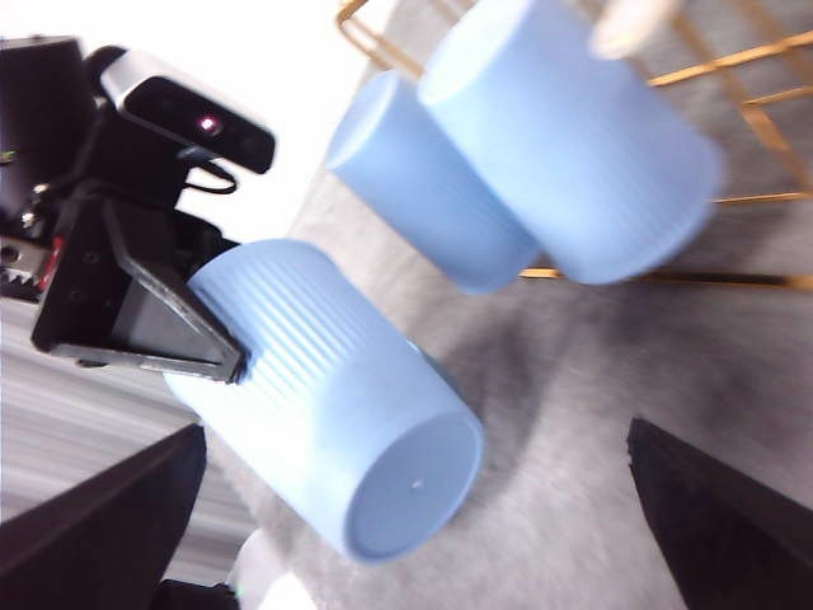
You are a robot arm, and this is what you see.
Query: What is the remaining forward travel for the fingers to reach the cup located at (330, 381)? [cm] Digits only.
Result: 8.5
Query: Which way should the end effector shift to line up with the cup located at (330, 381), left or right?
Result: left
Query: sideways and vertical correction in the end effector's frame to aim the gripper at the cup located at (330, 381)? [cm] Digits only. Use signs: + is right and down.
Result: (-3.3, 3.3)
